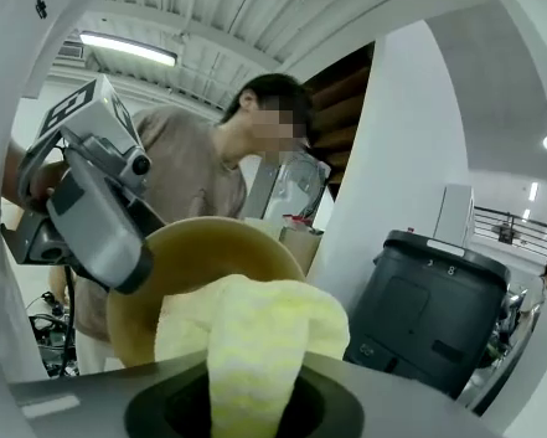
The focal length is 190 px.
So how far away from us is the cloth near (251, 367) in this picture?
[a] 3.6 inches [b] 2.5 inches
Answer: b
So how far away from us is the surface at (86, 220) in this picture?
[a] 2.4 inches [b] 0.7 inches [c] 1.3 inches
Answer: a
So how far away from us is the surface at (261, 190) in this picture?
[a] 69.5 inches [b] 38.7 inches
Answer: a
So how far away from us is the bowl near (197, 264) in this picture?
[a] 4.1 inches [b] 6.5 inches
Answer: a
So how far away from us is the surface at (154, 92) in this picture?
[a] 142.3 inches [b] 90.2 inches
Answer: b
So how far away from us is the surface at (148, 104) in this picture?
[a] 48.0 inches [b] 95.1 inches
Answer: b
